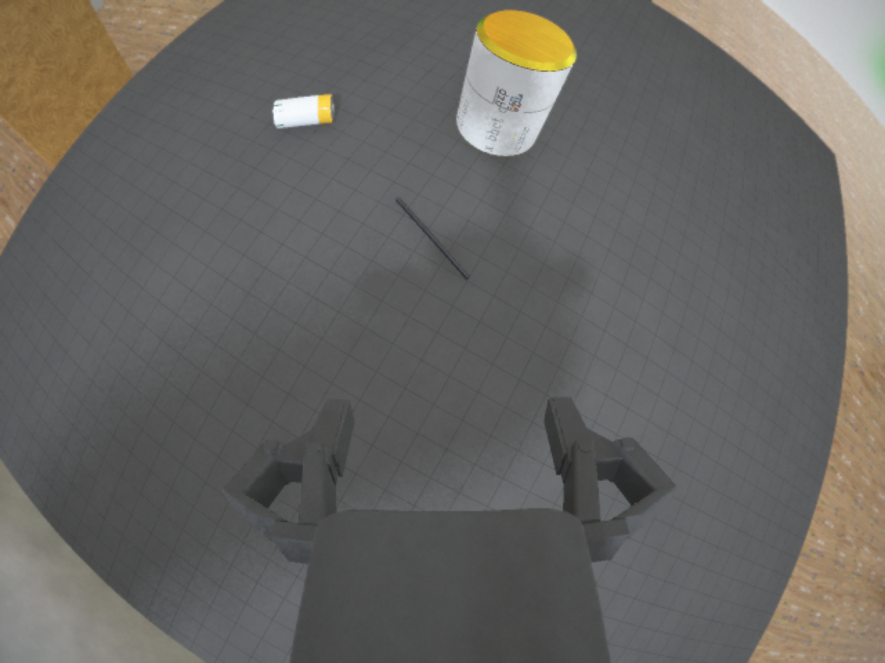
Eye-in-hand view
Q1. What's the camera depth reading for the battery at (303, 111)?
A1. Close to 29.1 cm.

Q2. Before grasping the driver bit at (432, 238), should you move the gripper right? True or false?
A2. False.

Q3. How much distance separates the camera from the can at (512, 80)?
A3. I'd say 23.6 cm.

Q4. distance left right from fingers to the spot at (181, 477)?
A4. That's 19.3 cm to the left.

